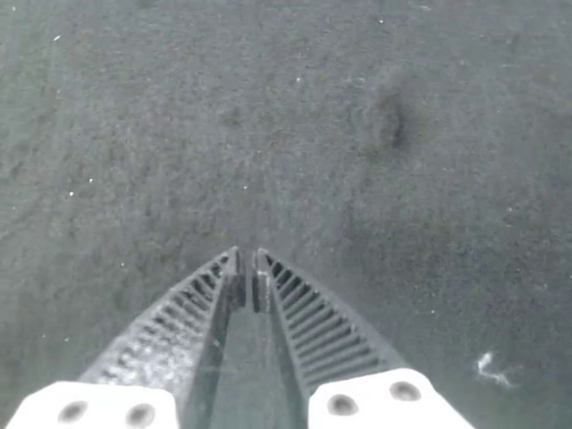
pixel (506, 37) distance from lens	7.1in.
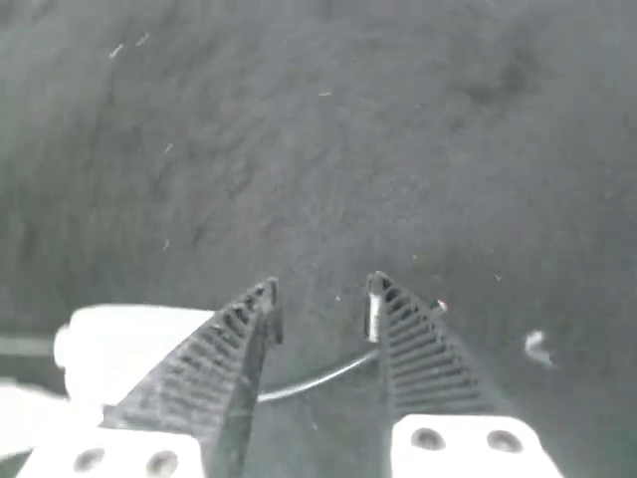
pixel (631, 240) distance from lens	6.7in.
